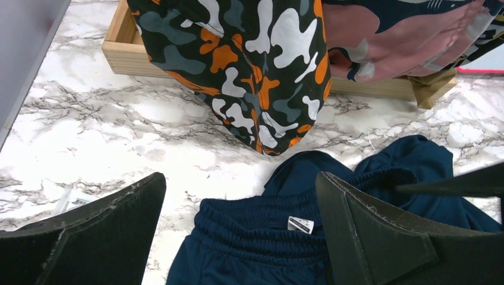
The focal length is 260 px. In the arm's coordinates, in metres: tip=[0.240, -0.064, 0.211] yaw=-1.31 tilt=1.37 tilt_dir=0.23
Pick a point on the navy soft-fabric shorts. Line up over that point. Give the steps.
Navy soft-fabric shorts: pixel (240, 249)
Where the gripper would land: (230, 228)
Gap right in the image ≈ 0.012 m
Gap up in the image ≈ -0.021 m
Image right, in the arm's axes = (cos(yaw), sin(yaw)) = (cos(-1.31), sin(-1.31)) = (0.258, -0.966)
Image up, in the arm's axes = (-sin(yaw), cos(yaw)) = (0.966, 0.258)
Move = gap right * image right + gap up * image up = 0.012 * (0.258, -0.966) + (-0.021) * (0.966, 0.258) = (-0.017, -0.017) m
New position = tip + move = (0.240, -0.064) + (-0.017, -0.017) = (0.223, -0.081) m
Distance to move = sqrt((-0.017)^2 + (-0.017)^2) = 0.024 m
Lined up before moving (within 0.02 m)? 0.024 >= 0.02, so no
